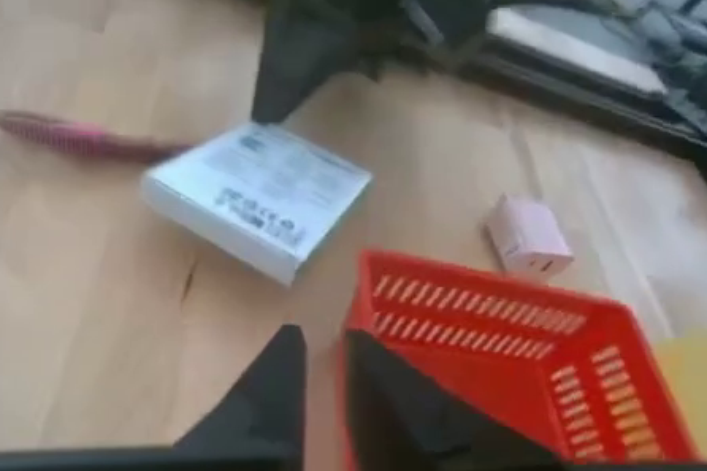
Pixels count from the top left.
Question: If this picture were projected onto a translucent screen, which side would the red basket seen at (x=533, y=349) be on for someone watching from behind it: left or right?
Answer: left

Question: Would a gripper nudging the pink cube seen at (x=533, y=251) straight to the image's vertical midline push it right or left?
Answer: left

